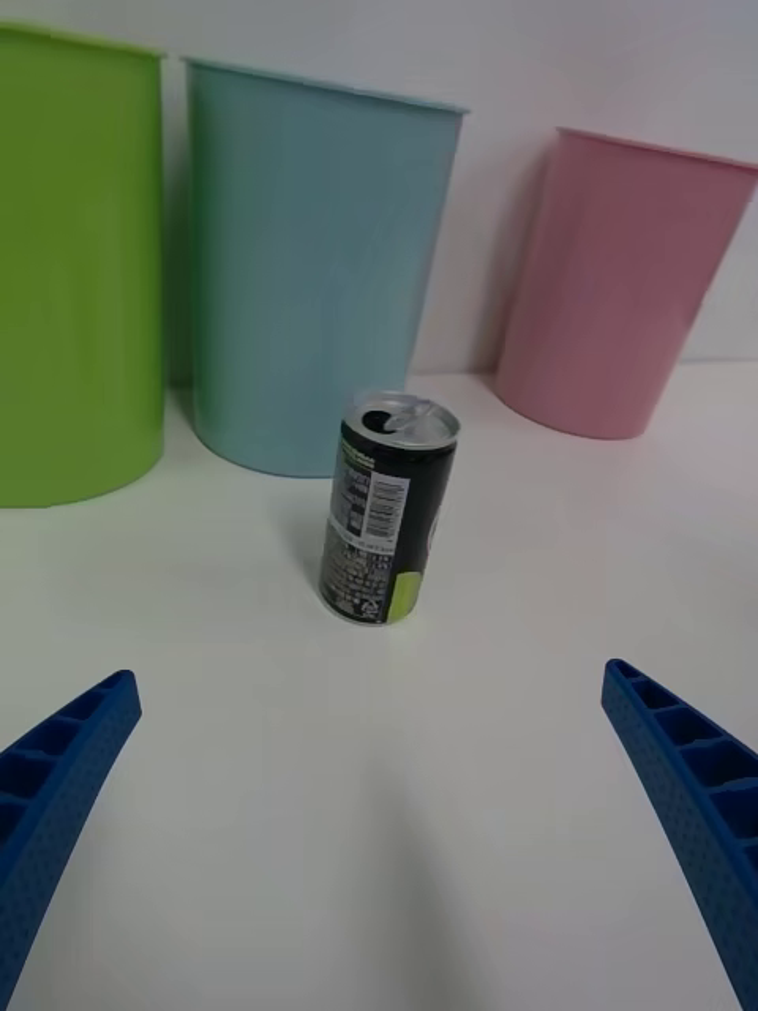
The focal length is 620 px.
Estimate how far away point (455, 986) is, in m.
0.183
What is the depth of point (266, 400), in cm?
38.5
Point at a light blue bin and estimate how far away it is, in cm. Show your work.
Pixel: (321, 259)
Opposite edges: (258, 472), (326, 88)
Apparent size = √((326 - 258)² + (472 - 88)²) = 390 px
Real size ≈ 22.0 cm
Distance from the camera = focal length · real size / apparent size = 620 · 22.0 / 390 = 35.0 cm
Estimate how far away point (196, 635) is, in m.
0.283
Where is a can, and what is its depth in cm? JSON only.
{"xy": [387, 509], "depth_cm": 27.1}
